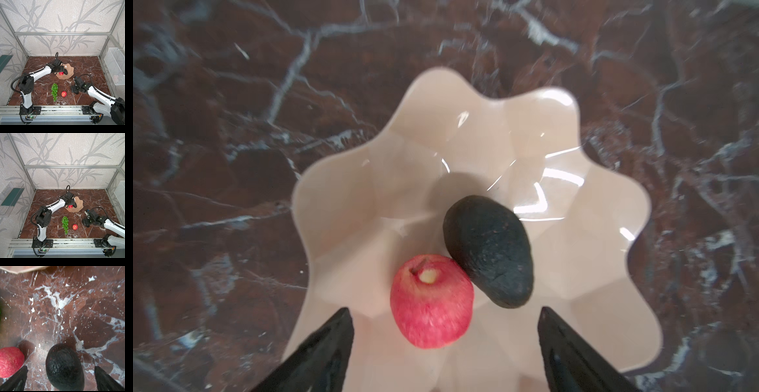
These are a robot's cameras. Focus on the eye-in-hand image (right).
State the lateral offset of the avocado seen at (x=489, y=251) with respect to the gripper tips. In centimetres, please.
right by 3.1 cm
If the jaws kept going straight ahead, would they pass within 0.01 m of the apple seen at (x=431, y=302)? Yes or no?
no
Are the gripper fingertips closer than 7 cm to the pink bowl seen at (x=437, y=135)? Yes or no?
no
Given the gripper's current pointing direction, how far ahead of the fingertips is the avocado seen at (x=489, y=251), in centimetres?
about 5.2 cm
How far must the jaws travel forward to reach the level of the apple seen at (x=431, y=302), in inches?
about 1.1 in
